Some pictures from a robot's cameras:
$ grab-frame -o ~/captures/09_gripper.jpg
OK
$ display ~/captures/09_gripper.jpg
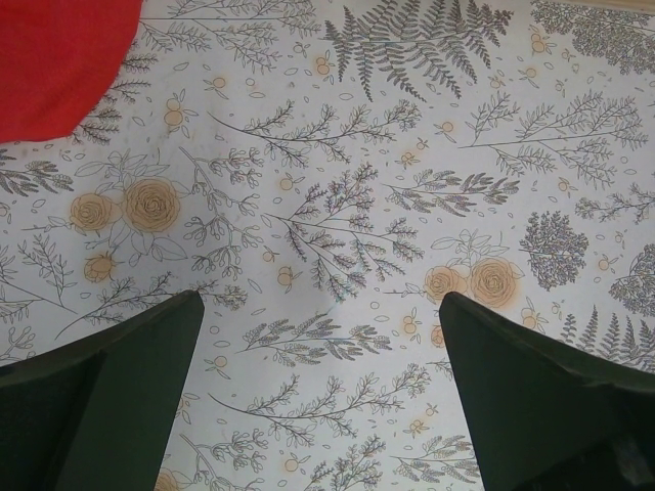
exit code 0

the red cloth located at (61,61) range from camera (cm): 25.2
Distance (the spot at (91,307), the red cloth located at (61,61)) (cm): 16.2
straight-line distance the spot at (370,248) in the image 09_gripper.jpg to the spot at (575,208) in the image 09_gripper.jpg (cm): 17.3
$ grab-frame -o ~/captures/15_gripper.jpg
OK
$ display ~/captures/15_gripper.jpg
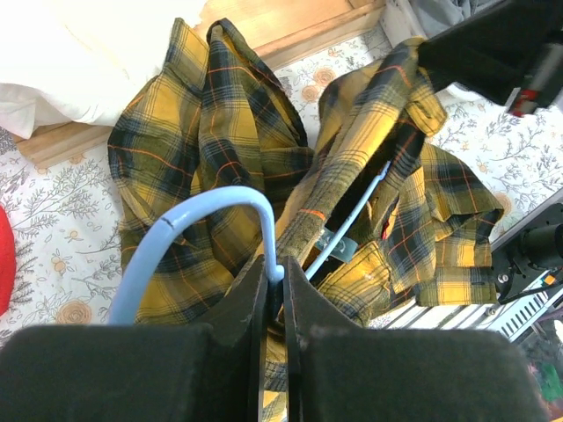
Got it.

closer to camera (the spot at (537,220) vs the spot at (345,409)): spot at (345,409)
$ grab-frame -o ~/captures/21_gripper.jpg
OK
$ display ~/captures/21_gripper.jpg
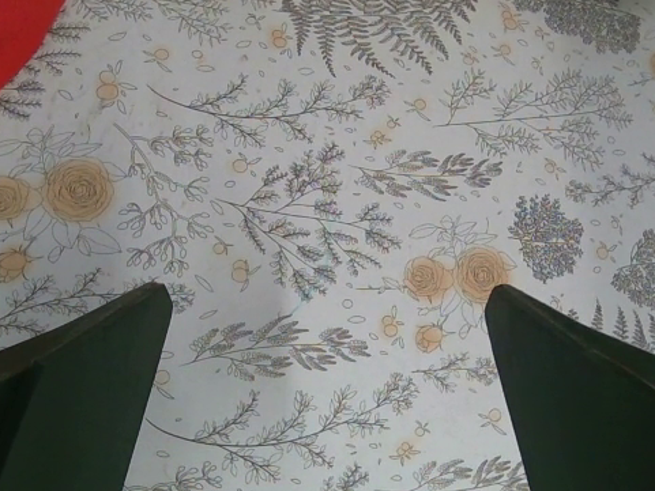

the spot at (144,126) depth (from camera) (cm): 32.9
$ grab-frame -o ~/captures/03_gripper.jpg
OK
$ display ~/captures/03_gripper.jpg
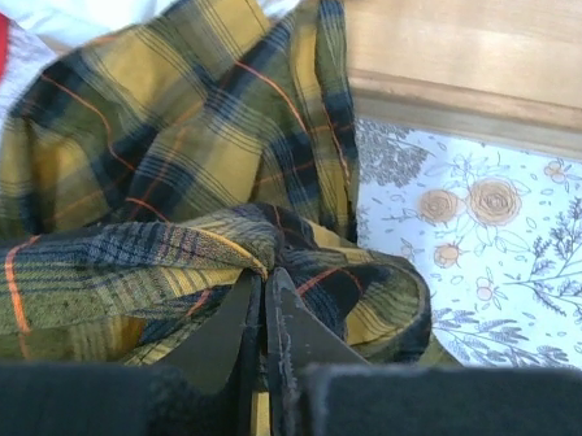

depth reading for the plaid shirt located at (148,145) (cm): 39.0
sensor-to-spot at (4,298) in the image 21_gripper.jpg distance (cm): 29.6
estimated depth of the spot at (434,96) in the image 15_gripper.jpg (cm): 26.4
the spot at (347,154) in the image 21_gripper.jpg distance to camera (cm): 35.2
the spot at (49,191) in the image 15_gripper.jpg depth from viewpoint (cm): 44.1
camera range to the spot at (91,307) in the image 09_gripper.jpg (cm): 27.1
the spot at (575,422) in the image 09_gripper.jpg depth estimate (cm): 7.1
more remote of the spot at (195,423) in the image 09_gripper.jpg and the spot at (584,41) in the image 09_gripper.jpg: spot at (584,41) in the image 09_gripper.jpg
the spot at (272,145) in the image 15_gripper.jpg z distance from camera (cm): 47.6
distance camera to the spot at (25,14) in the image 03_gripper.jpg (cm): 33.6
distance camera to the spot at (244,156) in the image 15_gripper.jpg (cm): 44.3
